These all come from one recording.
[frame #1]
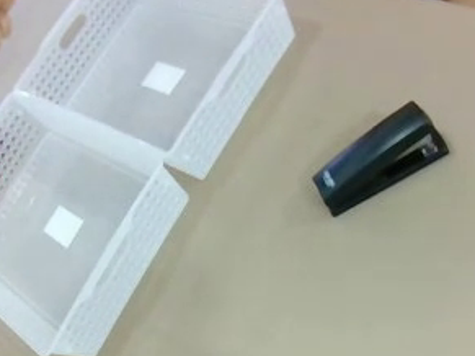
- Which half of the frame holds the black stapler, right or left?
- Right.
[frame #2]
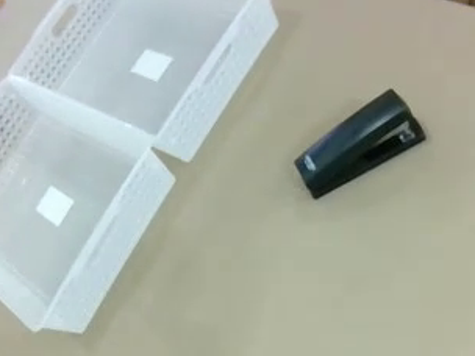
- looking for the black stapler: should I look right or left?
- Right.
